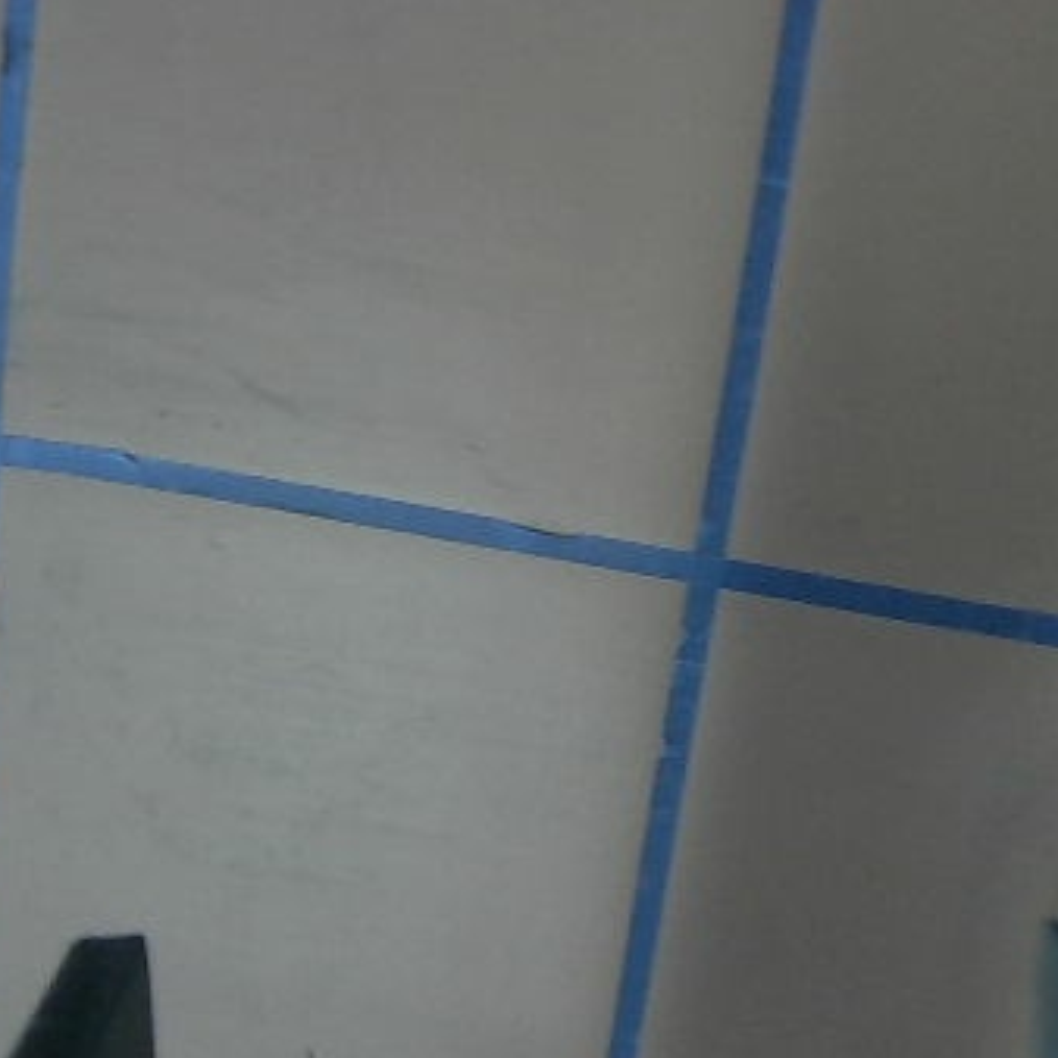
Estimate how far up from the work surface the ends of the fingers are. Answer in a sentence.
The drop is 299 mm.
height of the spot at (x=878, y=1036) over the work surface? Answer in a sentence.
Its height is 0 mm.
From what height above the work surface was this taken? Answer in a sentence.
It's 451 mm up.
